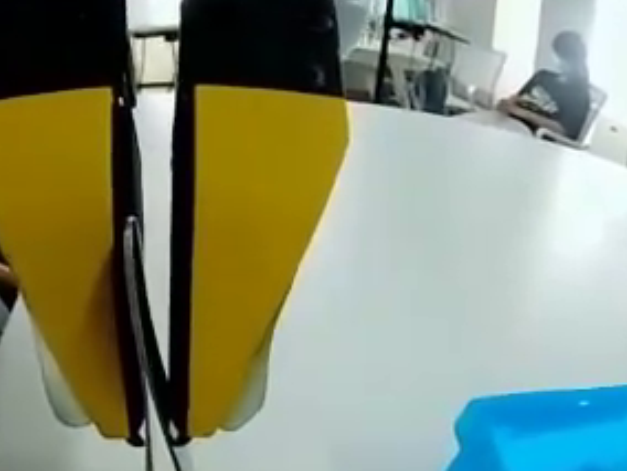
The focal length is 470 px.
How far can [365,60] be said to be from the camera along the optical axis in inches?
88.45

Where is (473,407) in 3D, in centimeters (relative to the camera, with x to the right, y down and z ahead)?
(5.1, 4.8, 12.9)

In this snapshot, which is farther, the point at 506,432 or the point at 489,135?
the point at 489,135

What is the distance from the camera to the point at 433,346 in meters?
0.236

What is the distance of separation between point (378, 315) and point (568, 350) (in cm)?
13.0

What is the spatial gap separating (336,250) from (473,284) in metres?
0.095

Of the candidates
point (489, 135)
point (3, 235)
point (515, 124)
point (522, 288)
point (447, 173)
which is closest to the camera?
point (3, 235)

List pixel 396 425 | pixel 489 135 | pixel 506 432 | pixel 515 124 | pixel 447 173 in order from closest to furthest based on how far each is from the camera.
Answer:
pixel 506 432, pixel 396 425, pixel 447 173, pixel 489 135, pixel 515 124

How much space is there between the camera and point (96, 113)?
51 millimetres

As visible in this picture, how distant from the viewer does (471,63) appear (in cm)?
327.1

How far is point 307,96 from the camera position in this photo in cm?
5.9

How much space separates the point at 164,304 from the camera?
230 mm

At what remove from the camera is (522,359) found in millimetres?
241

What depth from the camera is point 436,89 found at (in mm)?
2420

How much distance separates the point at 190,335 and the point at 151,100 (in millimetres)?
656

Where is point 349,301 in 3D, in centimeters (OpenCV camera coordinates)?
(2.1, 3.6, 25.8)

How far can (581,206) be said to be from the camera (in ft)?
1.733

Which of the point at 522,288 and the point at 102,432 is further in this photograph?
the point at 522,288

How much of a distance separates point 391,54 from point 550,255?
2069mm

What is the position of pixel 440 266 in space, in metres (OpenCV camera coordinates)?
(0.087, 0.018, 0.313)

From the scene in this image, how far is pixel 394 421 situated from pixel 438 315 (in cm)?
9.0

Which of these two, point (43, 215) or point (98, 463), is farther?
point (98, 463)

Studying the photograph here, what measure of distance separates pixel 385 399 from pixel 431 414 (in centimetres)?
2.3
